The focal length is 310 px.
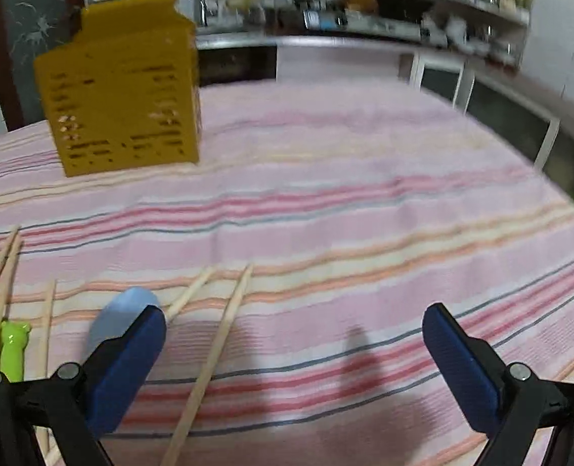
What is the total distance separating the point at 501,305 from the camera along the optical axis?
0.168 metres

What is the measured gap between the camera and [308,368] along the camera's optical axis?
14.7 centimetres

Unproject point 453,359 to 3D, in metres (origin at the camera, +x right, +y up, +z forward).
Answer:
(0.051, -0.040, 0.081)

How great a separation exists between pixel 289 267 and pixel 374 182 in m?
0.120

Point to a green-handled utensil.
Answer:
(13, 345)

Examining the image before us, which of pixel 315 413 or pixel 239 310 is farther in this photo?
pixel 239 310

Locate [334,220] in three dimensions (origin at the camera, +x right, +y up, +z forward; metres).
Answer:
(0.035, 0.009, 0.226)

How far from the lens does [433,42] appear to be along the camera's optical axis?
107.8cm

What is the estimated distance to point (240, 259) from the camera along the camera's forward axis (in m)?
0.198

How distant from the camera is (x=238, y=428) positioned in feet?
0.402

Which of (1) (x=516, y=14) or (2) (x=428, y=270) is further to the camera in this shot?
(1) (x=516, y=14)

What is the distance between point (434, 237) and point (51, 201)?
33.2 cm

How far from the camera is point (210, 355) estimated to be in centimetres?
15.0

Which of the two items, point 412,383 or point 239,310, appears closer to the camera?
point 412,383

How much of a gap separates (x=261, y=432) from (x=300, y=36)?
3.528 ft

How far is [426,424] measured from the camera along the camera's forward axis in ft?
0.399

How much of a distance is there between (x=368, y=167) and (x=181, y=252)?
0.183m

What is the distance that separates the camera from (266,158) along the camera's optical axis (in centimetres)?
28.4
